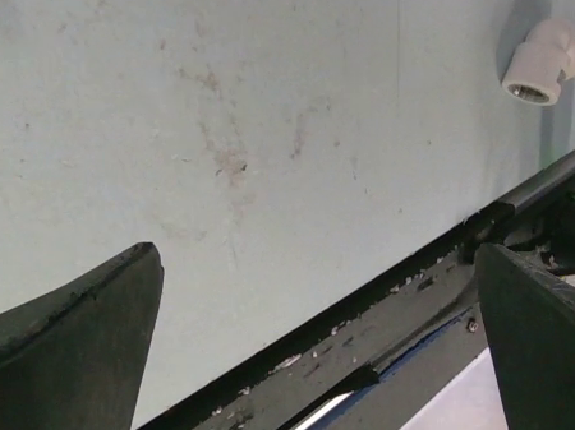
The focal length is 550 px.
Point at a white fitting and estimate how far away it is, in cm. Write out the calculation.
Location: (551, 55)
Edges: (522, 45), (566, 79)
Span in the image = √((566 - 522)² + (79 - 45)²) = 56 px
Physical span ≈ 3.7 cm
Distance from the camera = focal length · physical span / span in the image = 550 · 3.7 / 56 = 36.3 cm
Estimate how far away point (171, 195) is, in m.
0.223
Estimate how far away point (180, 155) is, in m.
0.221
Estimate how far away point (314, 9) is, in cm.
24.9
